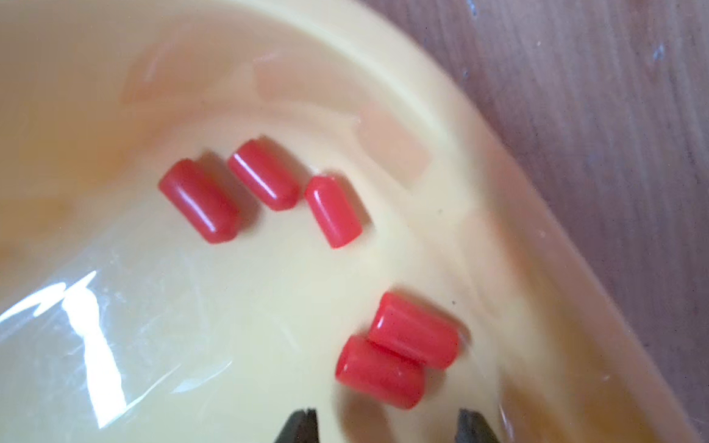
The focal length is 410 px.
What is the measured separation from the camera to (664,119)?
11.7cm

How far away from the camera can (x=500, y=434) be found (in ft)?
0.396

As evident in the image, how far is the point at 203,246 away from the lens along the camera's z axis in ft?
0.371

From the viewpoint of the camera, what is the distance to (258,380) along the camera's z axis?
0.116 meters

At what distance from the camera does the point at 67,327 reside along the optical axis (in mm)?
113

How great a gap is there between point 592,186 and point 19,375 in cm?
16.2

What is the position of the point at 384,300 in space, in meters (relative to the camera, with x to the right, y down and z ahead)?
(0.009, 0.020, 0.112)

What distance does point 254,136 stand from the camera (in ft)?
0.359

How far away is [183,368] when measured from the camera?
4.52 inches

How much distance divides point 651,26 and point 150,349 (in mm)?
167

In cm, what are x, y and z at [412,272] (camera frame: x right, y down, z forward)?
(1.7, 1.3, 11.4)

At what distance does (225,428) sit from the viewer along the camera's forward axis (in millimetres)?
116

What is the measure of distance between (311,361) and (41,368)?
66 millimetres

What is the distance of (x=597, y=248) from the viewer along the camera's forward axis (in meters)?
0.120

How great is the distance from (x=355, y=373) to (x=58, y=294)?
7.6cm

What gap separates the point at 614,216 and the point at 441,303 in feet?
0.198

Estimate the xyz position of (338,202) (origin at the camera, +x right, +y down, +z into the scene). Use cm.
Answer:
(-0.4, -0.5, 10.8)
